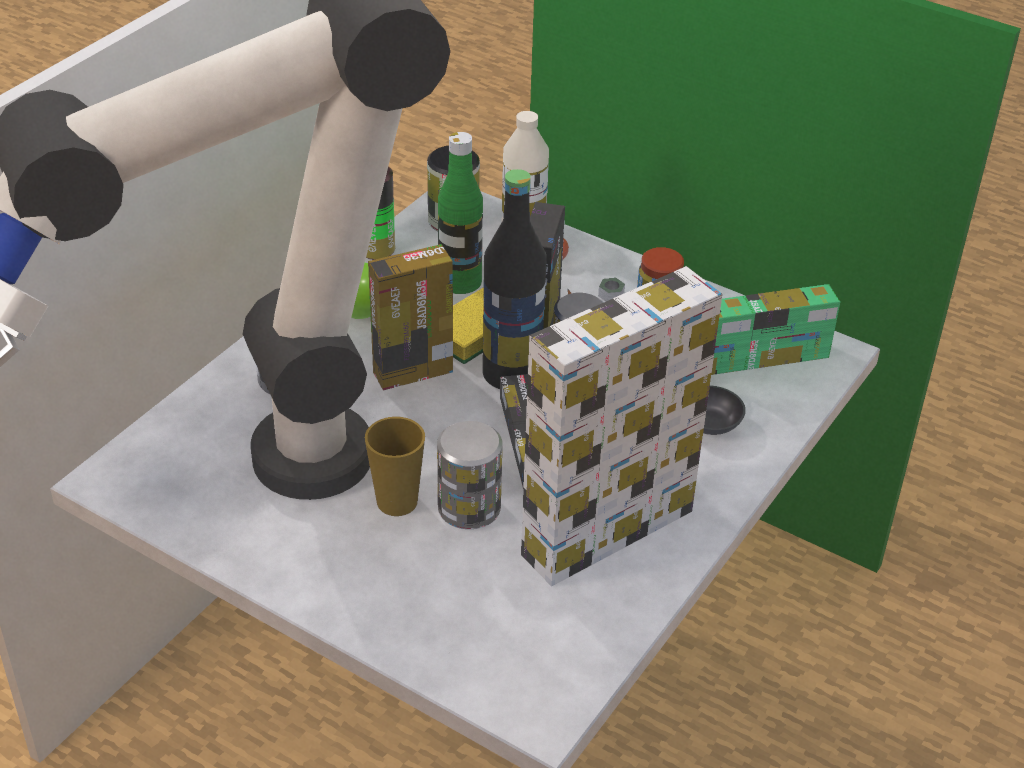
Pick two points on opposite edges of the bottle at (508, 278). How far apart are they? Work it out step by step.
Physical span ≈ 7.4 cm
Edges: (484, 278), (545, 279)
Span in the image = √((545 - 484)² + (279 - 278)²) = 61 px
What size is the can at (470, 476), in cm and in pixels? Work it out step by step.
Physical span ≈ 12.5 cm
Edges: (470, 421), (470, 528)
Span in the image = 528 - 421 = 107 px
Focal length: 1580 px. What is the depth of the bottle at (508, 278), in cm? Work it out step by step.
Depth = focal length · physical span / span in the image = 1580 · 7.4 / 61 = 191.7 cm
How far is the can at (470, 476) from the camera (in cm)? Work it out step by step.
Depth = focal length · physical span / span in the image = 1580 · 12.5 / 107 = 184.6 cm
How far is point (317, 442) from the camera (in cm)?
184.0
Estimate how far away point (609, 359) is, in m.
1.59
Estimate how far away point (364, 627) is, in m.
1.72
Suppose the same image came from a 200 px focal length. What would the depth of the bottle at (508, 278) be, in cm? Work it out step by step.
Depth = focal length · physical span / span in the image = 200 · 7.4 / 61 = 24.3 cm
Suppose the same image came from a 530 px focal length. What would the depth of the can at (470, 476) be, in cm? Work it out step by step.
Depth = focal length · physical span / span in the image = 530 · 12.5 / 107 = 61.9 cm
